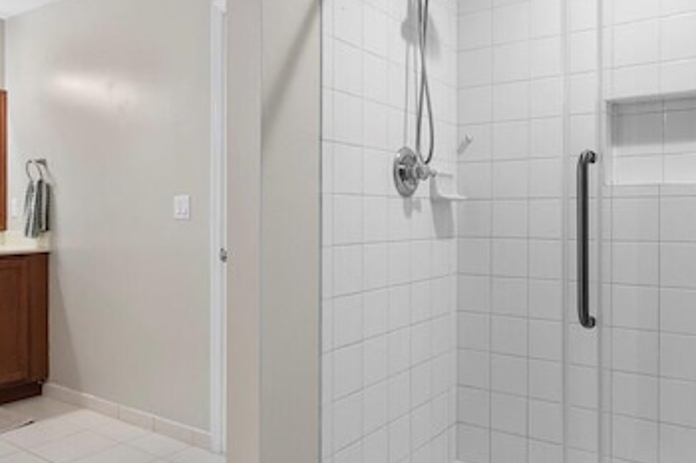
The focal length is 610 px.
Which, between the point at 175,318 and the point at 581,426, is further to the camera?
the point at 175,318

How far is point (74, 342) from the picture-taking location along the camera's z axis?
3633 millimetres

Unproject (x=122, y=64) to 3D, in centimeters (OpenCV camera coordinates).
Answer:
(-122, -91, 332)

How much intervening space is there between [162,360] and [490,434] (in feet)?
5.53

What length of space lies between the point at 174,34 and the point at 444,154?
158 cm

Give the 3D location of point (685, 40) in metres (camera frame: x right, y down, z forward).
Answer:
(1.12, -0.64, 1.99)

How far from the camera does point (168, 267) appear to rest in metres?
3.12

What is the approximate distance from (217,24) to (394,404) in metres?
1.94

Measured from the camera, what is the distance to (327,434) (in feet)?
5.99

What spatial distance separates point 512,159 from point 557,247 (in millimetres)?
388

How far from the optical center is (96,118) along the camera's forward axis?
11.3 ft

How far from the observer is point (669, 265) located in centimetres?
205

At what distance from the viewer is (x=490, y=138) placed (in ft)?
7.97

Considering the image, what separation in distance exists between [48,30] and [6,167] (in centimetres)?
94

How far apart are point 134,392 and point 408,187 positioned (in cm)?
204

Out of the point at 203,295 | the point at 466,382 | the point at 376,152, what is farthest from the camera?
the point at 203,295

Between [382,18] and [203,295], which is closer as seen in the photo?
[382,18]

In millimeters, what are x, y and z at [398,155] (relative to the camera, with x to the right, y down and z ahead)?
(180, -267, 2141)

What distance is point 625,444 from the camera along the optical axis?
214 cm

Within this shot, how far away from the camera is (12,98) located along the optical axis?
13.0 ft

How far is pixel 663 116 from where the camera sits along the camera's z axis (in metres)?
2.07

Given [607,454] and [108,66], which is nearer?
[607,454]

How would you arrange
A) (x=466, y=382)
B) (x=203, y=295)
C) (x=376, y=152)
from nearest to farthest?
1. (x=376, y=152)
2. (x=466, y=382)
3. (x=203, y=295)
